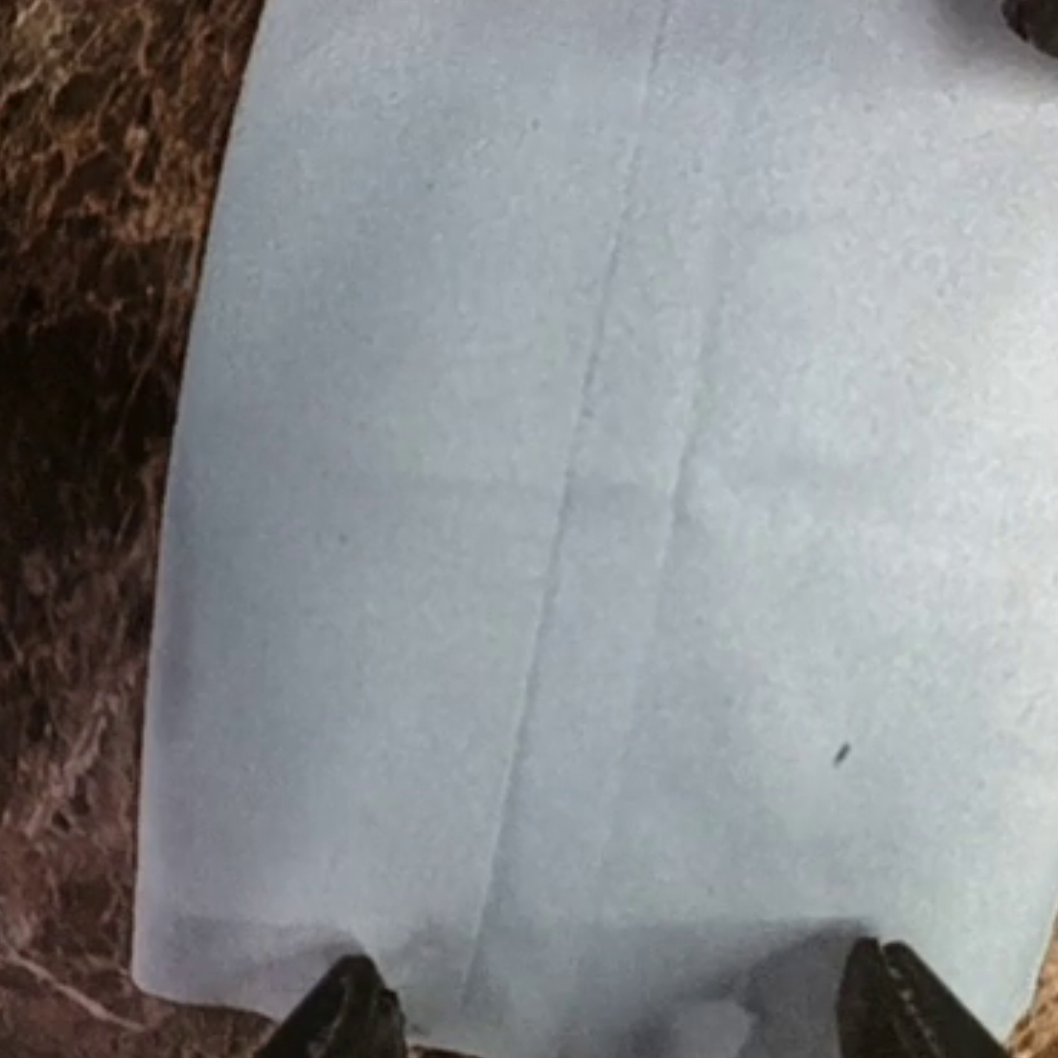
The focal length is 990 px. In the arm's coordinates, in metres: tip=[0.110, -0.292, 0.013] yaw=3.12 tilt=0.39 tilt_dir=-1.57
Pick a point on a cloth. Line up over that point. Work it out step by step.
Cloth: at (668, 455)
Where the gripper would land: (626, 983)
Gap right in the image ~ 0.005 m
Gap up in the image ~ 0.056 m
Image right, in the arm's axes = (cos(yaw), sin(yaw)) = (cos(3.12), sin(3.12)) = (-1.000, 0.022)
Image up, in the arm's axes = (-sin(yaw), cos(yaw)) = (-0.022, -1.000)
Move = gap right * image right + gap up * image up = 0.005 * (-1.000, 0.022) + 0.056 * (-0.022, -1.000) = (-0.006, -0.056) m
Goal = tip + move = (0.110, -0.292) + (-0.006, -0.056) = (0.104, -0.348) m
Distance to move = sqrt((-0.006)**2 + (-0.056)**2) = 0.056 m
Already lined up (within 0.02 m)? 0.056 >= 0.02, so no
